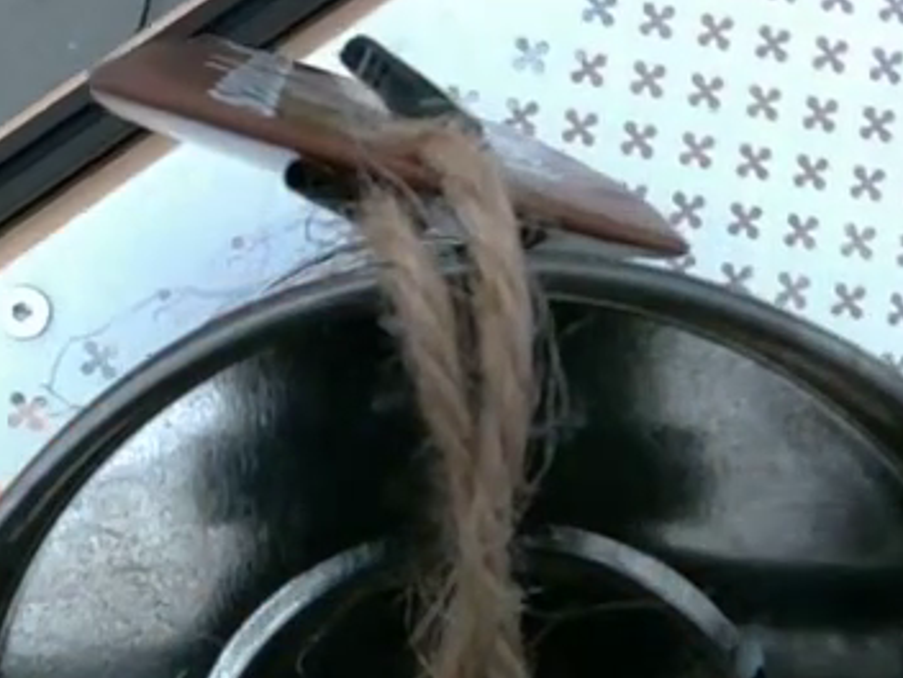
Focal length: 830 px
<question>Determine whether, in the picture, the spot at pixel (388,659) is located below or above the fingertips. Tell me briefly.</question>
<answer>The spot at pixel (388,659) appears below the fingertips in the picture.</answer>
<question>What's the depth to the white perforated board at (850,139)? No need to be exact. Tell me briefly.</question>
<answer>Around 15cm.</answer>
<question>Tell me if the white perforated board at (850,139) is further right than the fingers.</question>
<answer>Yep</answer>
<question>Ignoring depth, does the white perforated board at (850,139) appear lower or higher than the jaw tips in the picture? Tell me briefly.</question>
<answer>The white perforated board at (850,139) is higher in the picture.</answer>
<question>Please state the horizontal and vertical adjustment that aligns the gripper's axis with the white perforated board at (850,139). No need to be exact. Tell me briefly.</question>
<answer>You'd move 8cm right and 4cm up.</answer>
